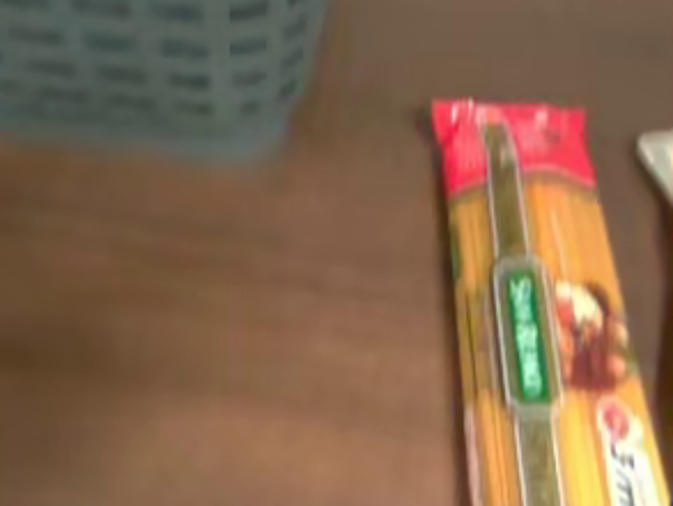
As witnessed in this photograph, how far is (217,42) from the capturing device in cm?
34.0

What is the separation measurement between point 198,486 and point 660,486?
0.200 m

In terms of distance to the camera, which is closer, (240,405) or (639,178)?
(240,405)

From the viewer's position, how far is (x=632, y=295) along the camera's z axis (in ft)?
1.328

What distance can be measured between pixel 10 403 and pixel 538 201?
0.918ft

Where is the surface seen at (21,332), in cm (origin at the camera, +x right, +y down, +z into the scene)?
(-15.9, 4.0, 36.8)

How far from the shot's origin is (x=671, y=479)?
0.348 m

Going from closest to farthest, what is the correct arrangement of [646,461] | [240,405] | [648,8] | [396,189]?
[646,461] < [240,405] < [396,189] < [648,8]

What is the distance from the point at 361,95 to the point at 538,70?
4.80 inches

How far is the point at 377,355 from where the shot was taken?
14.77 inches

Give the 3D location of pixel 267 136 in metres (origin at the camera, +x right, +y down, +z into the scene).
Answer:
(-0.040, -0.067, 0.430)

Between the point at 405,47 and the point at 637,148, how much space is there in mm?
162

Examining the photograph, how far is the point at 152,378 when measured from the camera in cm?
35.9

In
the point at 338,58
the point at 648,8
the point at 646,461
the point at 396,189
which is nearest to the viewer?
the point at 646,461

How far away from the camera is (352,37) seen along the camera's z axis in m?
0.508

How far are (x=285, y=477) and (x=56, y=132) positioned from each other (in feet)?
0.776

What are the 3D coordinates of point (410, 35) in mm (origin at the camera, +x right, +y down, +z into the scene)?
(50, -149, 513)

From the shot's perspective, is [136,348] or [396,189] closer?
[136,348]

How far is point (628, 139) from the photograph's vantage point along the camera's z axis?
0.471 m

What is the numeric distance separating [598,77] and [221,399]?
32.9cm

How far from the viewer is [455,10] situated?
532 mm

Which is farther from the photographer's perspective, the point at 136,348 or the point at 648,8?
the point at 648,8

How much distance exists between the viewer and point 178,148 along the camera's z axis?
0.425m
